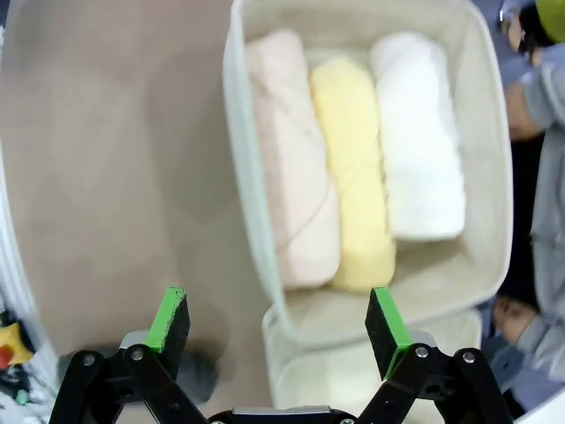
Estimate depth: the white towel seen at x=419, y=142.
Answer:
Roughly 25.6 cm.
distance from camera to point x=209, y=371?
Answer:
Roughly 32.4 cm.
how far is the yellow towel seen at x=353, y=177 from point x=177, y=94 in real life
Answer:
Roughly 20.6 cm.
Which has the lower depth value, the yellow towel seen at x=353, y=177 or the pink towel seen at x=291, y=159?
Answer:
The pink towel.
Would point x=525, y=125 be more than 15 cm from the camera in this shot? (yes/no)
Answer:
Yes.
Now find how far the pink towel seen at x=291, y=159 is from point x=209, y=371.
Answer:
Roughly 24.8 cm.
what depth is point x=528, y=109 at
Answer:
Roughly 34.6 cm.
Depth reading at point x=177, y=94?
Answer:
Roughly 31.6 cm.
